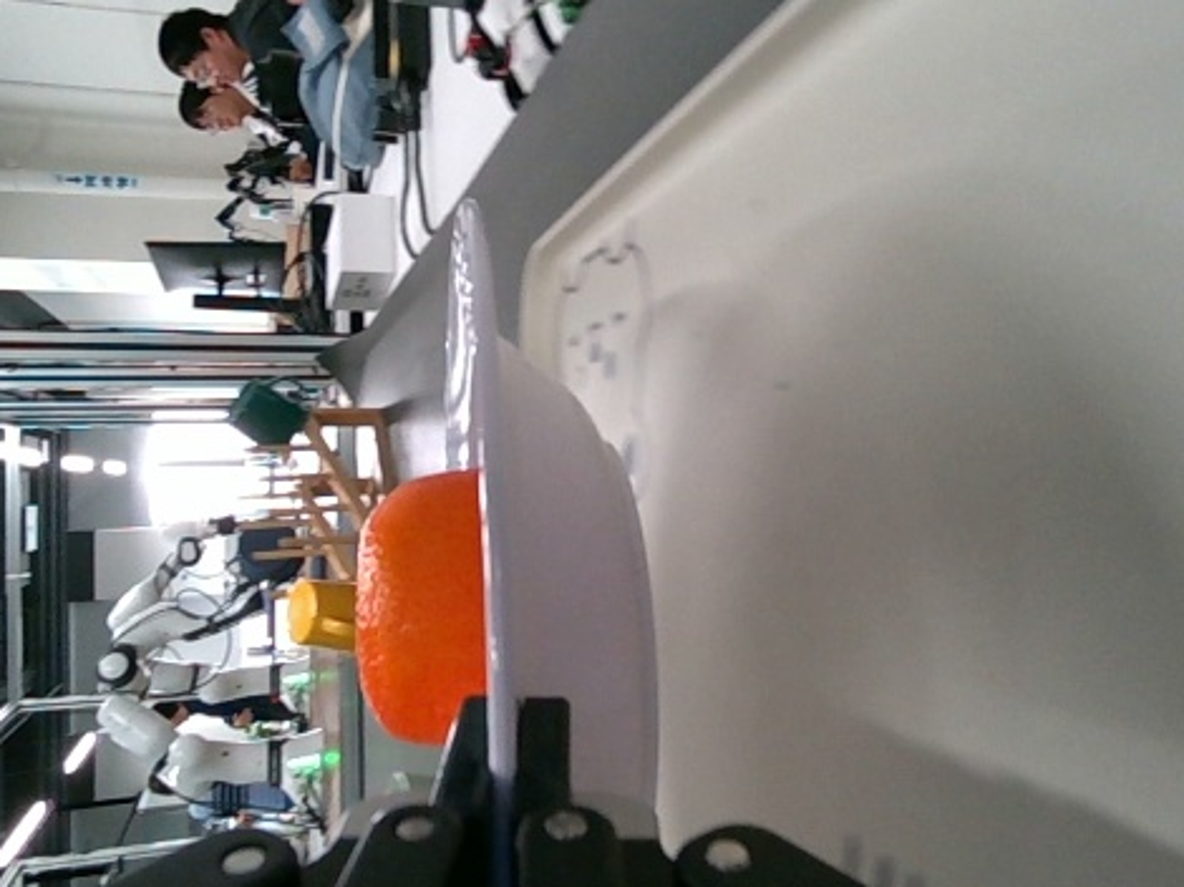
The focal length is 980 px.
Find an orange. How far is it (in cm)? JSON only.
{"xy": [419, 560], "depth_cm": 19.9}
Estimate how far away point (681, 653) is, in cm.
29.7
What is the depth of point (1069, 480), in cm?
15.2
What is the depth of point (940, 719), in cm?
18.0
